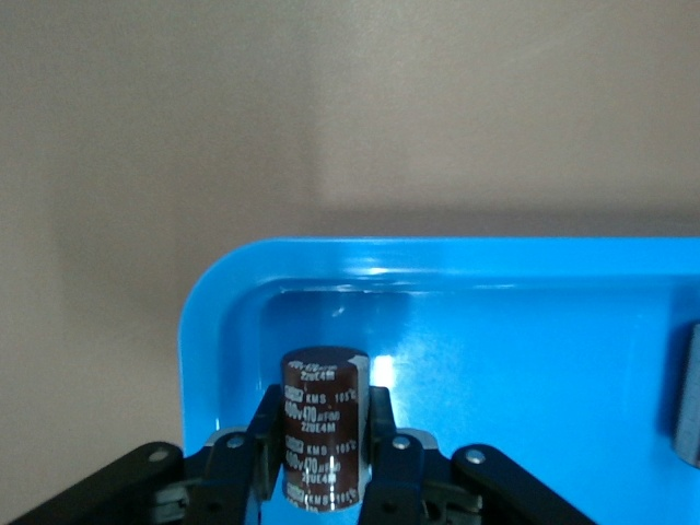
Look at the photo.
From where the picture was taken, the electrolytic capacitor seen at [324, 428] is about 0.129 m away.
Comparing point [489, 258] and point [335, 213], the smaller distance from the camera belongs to point [489, 258].
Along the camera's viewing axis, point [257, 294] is 0.144 m out.
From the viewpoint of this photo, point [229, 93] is 0.158 m away.
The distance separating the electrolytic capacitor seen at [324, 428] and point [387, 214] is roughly 0.085 m.
